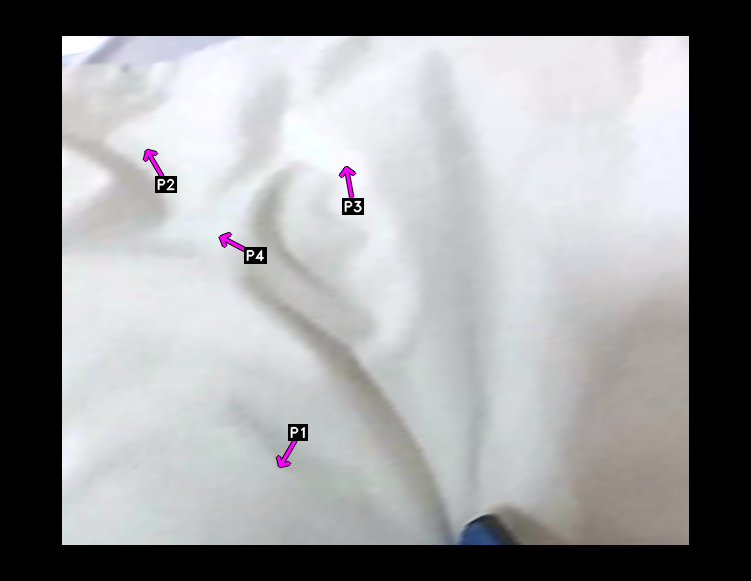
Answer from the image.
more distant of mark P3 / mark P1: mark P3
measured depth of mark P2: 15.3 cm
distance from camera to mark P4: 13.3 cm
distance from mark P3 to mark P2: 5.6 cm
